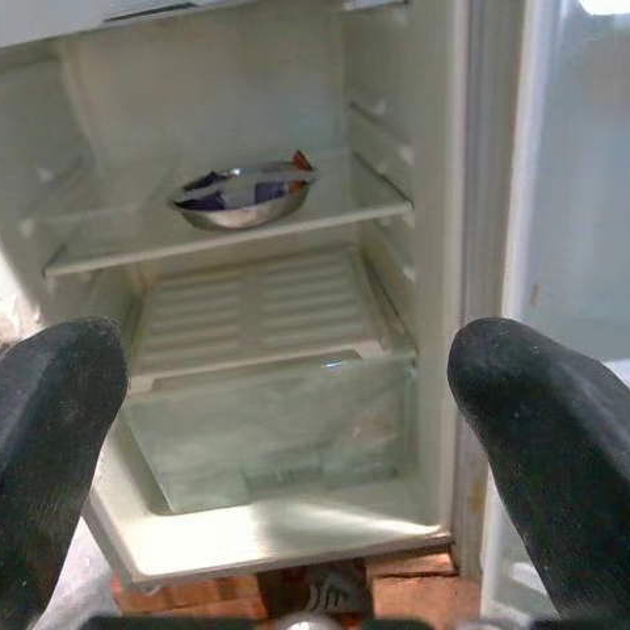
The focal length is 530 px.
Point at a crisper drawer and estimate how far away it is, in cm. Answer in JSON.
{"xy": [240, 439], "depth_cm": 70.3}
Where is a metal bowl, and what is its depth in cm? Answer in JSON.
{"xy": [240, 197], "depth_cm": 56.3}
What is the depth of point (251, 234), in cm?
54.9
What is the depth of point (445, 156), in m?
0.436
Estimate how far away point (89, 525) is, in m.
0.643
